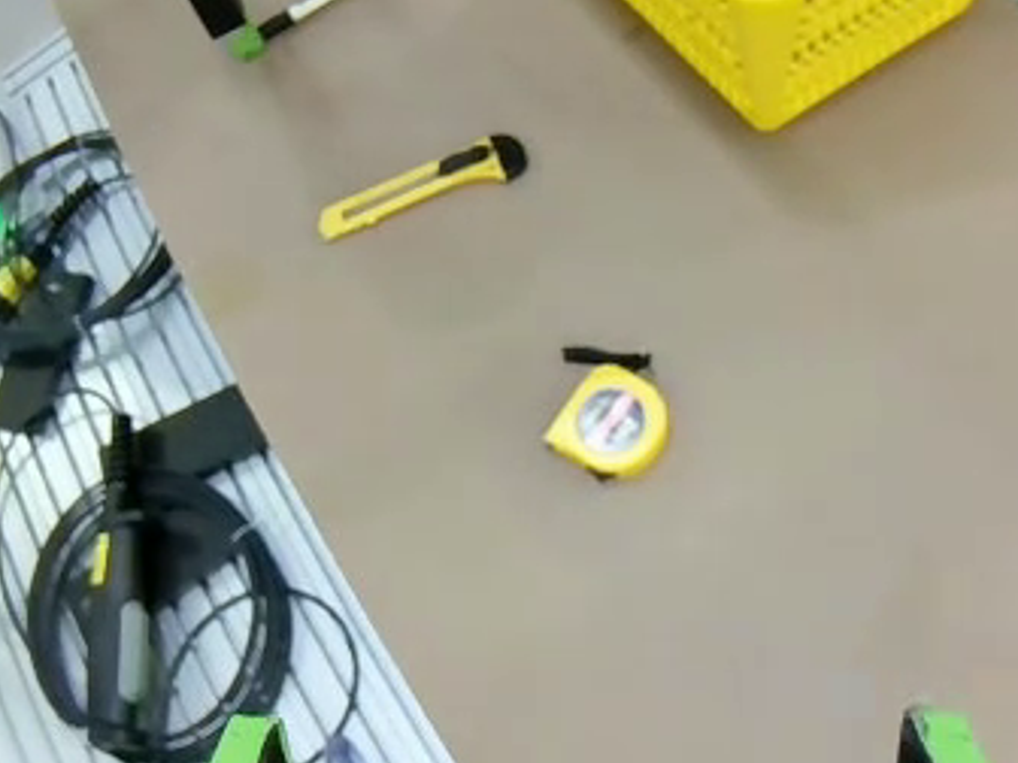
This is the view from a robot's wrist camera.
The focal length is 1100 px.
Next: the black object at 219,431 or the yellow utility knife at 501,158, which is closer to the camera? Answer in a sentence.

The yellow utility knife is closer to the camera.

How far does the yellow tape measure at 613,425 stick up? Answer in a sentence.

It stands 2.3 cm high.

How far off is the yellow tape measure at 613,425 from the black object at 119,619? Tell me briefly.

approx 40.3 cm

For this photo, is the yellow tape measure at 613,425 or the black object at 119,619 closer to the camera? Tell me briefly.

The yellow tape measure, it seems.

